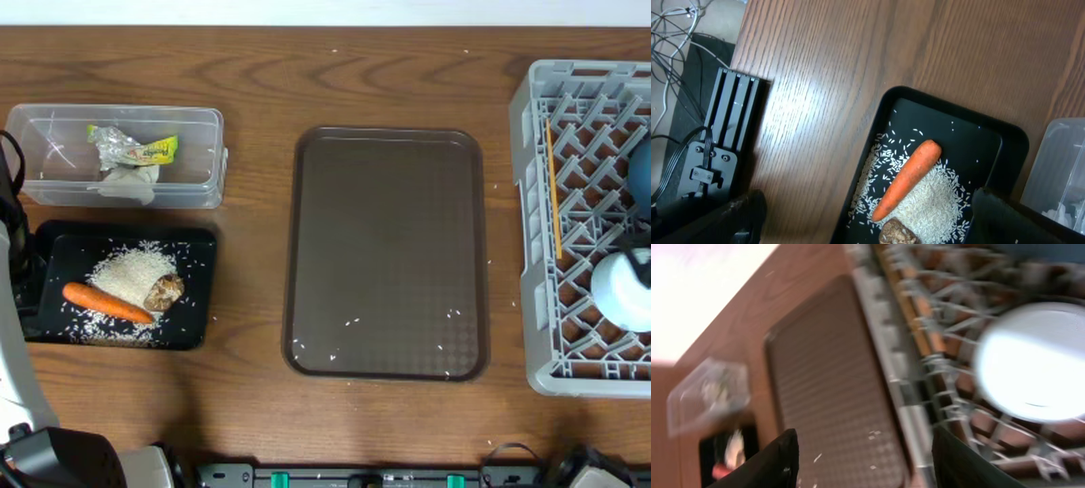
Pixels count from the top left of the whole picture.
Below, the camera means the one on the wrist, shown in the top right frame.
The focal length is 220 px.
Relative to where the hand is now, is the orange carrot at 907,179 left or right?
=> Right
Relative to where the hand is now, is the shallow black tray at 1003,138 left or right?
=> Right
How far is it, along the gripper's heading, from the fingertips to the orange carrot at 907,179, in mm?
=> ~152 mm
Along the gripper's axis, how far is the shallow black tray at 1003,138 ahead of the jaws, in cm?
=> ~18 cm
